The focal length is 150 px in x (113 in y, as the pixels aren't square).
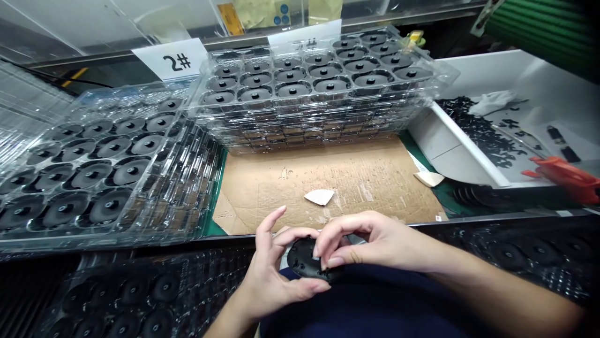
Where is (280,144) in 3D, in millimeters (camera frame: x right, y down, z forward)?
(-46, -86, 396)

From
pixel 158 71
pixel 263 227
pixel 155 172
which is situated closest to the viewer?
pixel 263 227

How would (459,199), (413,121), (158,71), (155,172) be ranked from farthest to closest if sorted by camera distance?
(158,71)
(413,121)
(459,199)
(155,172)

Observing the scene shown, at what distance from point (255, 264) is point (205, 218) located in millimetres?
239

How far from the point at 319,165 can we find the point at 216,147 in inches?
11.53

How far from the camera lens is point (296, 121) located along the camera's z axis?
308 millimetres

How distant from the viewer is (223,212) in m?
0.338

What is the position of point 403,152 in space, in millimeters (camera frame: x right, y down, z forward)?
(284, -58, 387)

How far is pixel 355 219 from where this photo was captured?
0.472ft

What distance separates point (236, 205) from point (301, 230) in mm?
228

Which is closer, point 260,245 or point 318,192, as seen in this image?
point 260,245

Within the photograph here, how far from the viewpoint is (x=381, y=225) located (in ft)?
0.461

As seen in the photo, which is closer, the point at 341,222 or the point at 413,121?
the point at 341,222

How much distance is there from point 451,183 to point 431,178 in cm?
3.7

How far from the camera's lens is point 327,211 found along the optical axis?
0.327 metres

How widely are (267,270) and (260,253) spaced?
0.021m

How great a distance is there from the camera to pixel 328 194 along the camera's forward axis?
13.18 inches

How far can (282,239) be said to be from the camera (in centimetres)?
17.9

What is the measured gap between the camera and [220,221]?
323 mm

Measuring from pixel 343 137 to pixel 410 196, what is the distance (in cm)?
24.2

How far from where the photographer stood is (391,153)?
389mm

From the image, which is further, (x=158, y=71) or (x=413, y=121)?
(x=158, y=71)

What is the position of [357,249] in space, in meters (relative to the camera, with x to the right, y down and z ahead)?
(0.058, 0.103, 0.140)
